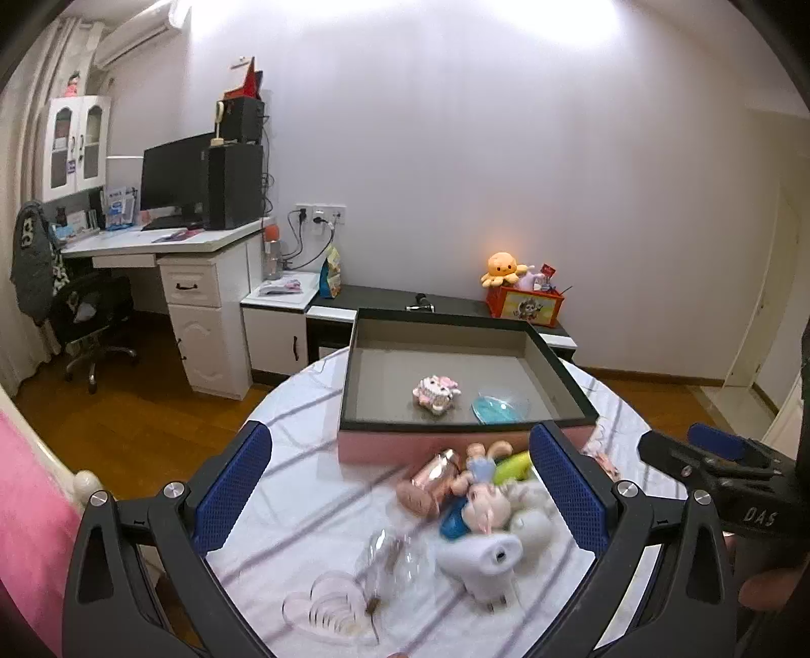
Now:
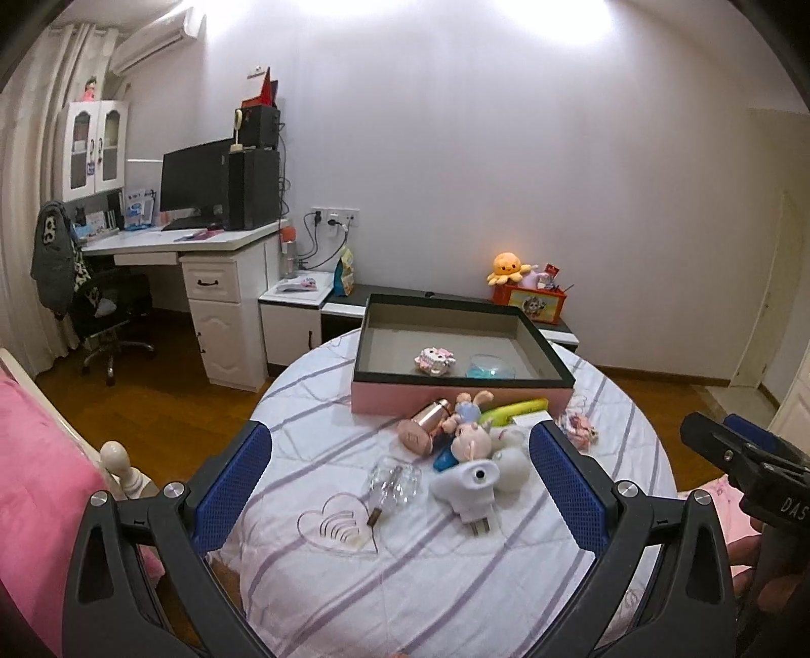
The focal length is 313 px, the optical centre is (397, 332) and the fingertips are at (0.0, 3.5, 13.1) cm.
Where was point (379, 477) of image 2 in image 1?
[376, 554]
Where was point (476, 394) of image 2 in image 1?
[490, 444]
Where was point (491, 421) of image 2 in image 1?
[510, 480]
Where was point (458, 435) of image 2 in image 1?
[471, 499]
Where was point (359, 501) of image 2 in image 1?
[354, 583]
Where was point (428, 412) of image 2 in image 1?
[432, 468]
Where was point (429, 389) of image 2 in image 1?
[432, 438]
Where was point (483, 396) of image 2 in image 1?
[500, 448]
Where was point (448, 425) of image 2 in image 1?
[458, 487]
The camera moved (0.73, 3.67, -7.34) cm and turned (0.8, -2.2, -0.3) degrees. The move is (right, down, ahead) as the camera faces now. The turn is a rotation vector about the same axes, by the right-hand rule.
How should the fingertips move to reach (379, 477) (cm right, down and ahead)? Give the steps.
Match in image 1: (376, 554)
Lens distortion: too large to triangulate
Depth ≈ 27.6 cm
Right of the camera ≈ -1.8 cm
Down from the camera ≈ 13.8 cm
Offset = (right, down, depth) − fingertips = (-1.8, 13.8, 27.6) − (0.0, 3.5, 13.1) = (-1.8, 10.3, 14.5) cm
Between the fingers? no
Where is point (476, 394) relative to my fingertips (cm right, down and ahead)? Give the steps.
Match in image 1: (490, 444)
Lens distortion: too large to triangulate
Depth ≈ 34.7 cm
Right of the camera ≈ 9.0 cm
Down from the camera ≈ 7.1 cm
Offset = (right, down, depth) − fingertips = (9.0, 7.1, 34.7) − (0.0, 3.5, 13.1) = (9.0, 3.6, 21.6) cm
Between the fingers? no
